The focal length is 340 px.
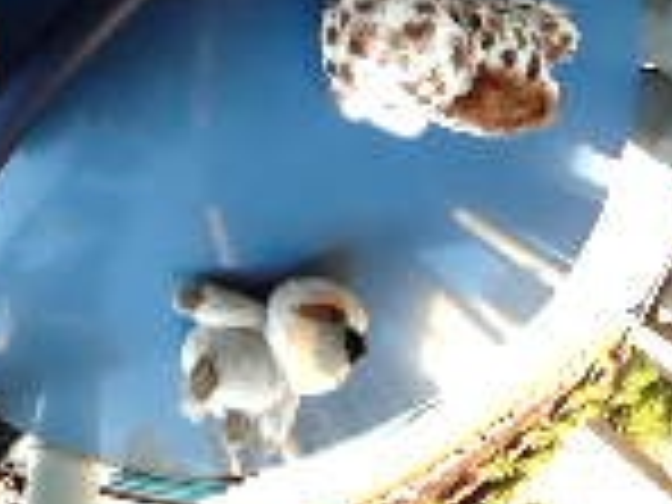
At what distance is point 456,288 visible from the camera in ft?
1.302

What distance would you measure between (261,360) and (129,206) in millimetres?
132

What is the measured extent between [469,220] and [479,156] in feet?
0.216

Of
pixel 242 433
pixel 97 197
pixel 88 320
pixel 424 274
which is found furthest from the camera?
pixel 424 274

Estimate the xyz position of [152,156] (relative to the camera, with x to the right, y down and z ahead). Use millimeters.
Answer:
(-104, -49, 173)

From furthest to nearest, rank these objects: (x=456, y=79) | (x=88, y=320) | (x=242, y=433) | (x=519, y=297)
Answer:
(x=519, y=297) > (x=242, y=433) > (x=88, y=320) > (x=456, y=79)

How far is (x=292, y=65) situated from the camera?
18.2 centimetres

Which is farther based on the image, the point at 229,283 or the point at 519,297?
the point at 519,297

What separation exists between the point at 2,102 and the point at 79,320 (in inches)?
7.84

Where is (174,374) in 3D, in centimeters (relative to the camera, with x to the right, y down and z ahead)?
(-12.8, 11.1, 27.8)

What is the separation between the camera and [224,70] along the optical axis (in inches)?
6.48

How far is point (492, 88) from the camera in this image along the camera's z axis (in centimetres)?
16.2

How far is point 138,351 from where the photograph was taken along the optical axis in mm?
248

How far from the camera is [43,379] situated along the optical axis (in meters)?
0.228

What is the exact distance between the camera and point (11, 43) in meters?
0.099

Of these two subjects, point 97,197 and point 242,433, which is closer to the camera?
point 97,197

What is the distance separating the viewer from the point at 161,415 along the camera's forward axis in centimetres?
30.5

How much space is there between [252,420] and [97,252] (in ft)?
0.532

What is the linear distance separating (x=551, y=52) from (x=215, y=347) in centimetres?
28.0

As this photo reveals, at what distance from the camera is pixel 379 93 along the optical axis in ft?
0.503

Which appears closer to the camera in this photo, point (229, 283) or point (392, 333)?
point (229, 283)

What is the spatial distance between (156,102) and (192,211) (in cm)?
7.3

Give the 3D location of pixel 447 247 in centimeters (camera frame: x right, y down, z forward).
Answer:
(10.8, 0.0, 34.6)
